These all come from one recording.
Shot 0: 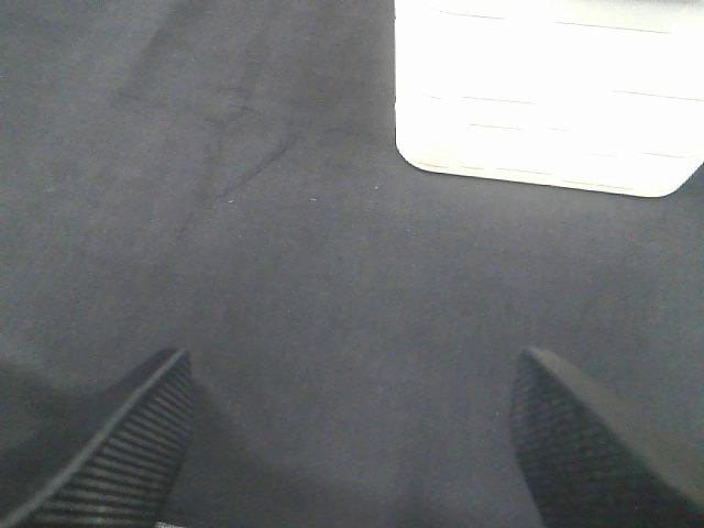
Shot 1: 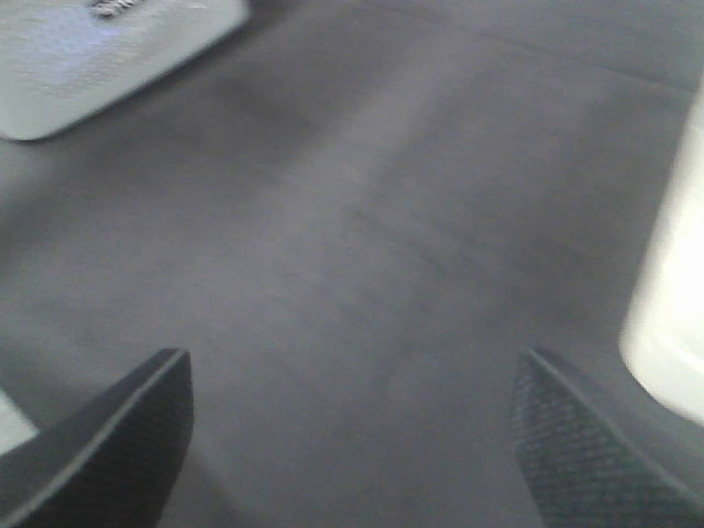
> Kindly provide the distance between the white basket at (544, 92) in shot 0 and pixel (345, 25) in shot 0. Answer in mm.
257 mm.
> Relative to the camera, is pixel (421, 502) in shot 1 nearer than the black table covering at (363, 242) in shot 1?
Yes.
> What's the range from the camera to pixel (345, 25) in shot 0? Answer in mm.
526 mm.
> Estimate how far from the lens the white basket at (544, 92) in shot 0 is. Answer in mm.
333 mm.
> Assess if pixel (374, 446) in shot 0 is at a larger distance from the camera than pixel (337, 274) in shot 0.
No.
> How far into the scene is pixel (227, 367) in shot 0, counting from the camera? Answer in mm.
340 mm.
